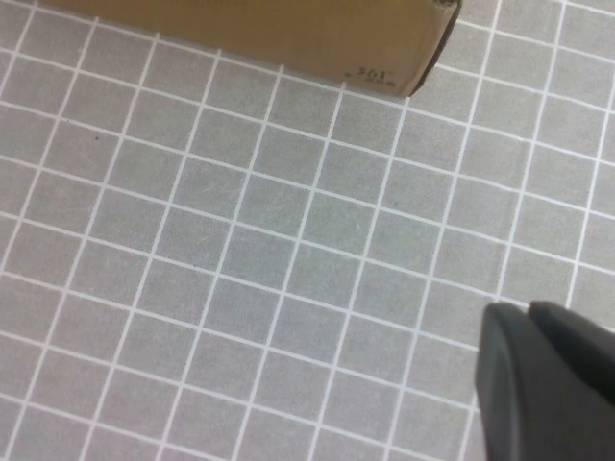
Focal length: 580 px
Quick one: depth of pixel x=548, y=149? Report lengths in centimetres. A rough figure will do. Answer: Maybe 43 centimetres.
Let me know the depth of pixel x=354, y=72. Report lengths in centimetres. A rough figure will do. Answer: Roughly 41 centimetres.
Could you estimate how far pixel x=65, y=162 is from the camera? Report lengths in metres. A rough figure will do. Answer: I'd estimate 0.42 metres.
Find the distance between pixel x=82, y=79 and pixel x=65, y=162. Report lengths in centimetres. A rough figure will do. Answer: About 7 centimetres, straight-line.
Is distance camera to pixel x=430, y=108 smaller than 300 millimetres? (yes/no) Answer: No
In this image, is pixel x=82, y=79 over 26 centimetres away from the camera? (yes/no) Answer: Yes
